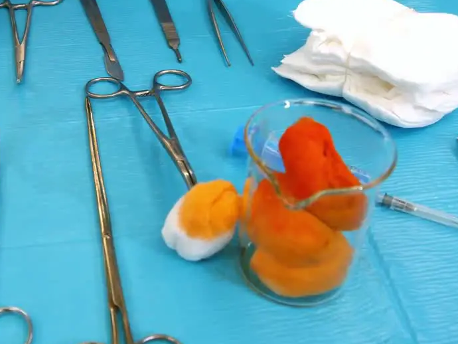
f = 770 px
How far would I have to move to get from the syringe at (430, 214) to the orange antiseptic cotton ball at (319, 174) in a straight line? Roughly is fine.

0.14 metres

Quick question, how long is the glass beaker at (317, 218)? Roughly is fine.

0.12 metres

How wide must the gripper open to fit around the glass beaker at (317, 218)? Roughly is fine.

0.07 metres

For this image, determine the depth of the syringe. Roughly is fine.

0.52 metres

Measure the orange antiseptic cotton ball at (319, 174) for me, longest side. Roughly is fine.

0.07 metres

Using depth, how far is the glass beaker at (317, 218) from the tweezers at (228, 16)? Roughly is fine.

0.32 metres

